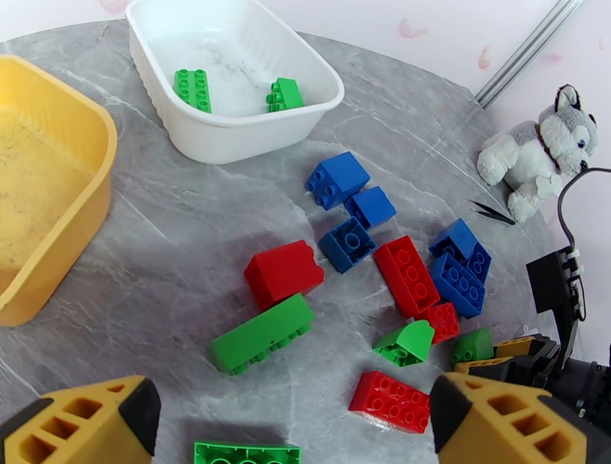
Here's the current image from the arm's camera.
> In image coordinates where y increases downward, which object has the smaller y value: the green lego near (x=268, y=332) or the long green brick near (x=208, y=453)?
The green lego
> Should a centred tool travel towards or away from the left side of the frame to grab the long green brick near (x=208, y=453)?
Towards
